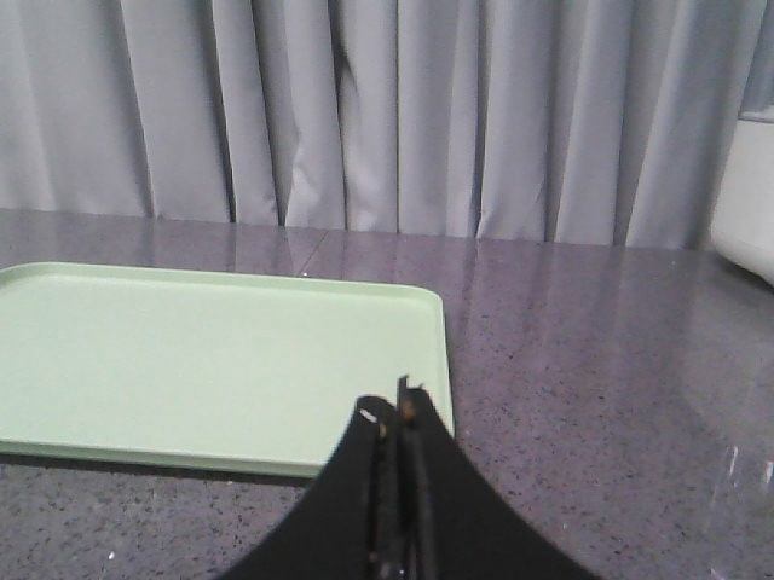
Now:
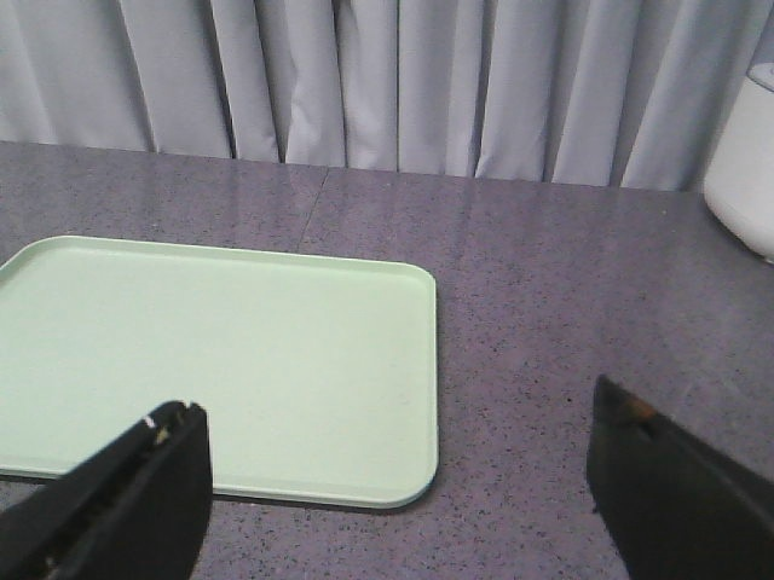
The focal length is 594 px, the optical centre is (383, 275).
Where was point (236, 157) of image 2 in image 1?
[235, 221]
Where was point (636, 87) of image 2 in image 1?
[631, 146]
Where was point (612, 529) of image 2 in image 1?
on the gripper
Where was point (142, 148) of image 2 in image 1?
[141, 213]
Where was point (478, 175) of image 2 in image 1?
[479, 236]
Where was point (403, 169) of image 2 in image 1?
[403, 231]
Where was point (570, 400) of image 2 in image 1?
[602, 398]
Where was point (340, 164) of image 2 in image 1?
[340, 227]
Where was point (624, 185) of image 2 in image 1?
[629, 244]
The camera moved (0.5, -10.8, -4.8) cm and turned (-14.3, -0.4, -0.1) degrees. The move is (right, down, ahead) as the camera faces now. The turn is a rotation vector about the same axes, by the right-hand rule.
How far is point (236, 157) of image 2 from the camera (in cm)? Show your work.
Match in image 1: (235, 221)
Lens distortion: small
With the camera's turn undone = (235, 221) rotated by (14.3, 0.4, 0.1) degrees = (231, 65)
Shift in y = 65 - 157 = -92 px
Pixels from centre = 65 - 275 = -210 px
Depth = (focal length * move down - pixels from centre * move ahead) / shift = (594 * (-10.8) - (-210) * (-4.8)) / (-92) = (-6415.2 - 1008) / (-92) = -7423.2 / (-92) = 80.7 cm
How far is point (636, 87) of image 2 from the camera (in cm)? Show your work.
Match in image 1: (631, 146)
Lens distortion: small
With the camera's turn undone = (631, 146) rotated by (14.3, 0.4, 0.1) degrees = (660, -22)
Shift in y = -22 - 87 = -109 px
Pixels from centre = -22 - 275 = -297 px
Depth = (focal length * move down - pixels from centre * move ahead) / shift = (594 * (-10.8) - (-297) * (-4.8)) / (-109) = (-6415.2 - 1425.6) / (-109) = -7840.8 / (-109) = 71.9 cm
